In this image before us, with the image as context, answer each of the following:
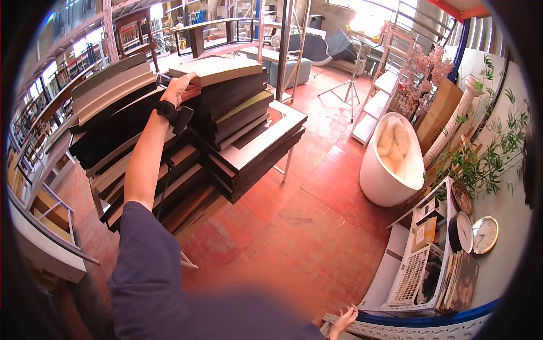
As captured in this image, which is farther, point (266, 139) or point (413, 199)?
point (413, 199)

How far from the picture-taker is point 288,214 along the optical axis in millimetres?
1720

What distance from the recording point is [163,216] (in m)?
0.66

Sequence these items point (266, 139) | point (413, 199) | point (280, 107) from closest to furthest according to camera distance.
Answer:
1. point (266, 139)
2. point (280, 107)
3. point (413, 199)

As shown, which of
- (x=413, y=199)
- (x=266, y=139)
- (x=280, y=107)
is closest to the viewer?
(x=266, y=139)

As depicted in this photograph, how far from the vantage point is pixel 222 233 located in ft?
4.96

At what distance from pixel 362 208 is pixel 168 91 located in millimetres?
2002

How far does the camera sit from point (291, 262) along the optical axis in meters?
1.35

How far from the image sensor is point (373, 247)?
1.41 metres

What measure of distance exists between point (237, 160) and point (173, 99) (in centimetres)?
38.9

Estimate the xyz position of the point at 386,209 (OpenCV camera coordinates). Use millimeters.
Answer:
(1368, 534, 1697)

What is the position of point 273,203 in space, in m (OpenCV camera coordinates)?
(0.025, 0.397, 1.753)

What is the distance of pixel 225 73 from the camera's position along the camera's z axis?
1.471 feet

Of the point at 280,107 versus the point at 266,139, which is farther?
the point at 280,107

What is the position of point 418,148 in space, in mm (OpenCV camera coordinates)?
(1938, -211, 1688)

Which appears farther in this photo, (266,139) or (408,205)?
(408,205)

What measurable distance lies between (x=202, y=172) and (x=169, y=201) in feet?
0.68

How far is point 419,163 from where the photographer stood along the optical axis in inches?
59.39

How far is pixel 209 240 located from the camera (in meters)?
1.45

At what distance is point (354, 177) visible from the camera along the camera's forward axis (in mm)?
1988

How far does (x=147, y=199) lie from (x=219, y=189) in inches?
22.98

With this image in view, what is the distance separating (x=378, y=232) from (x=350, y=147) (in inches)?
49.53

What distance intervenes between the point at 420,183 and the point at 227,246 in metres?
1.97
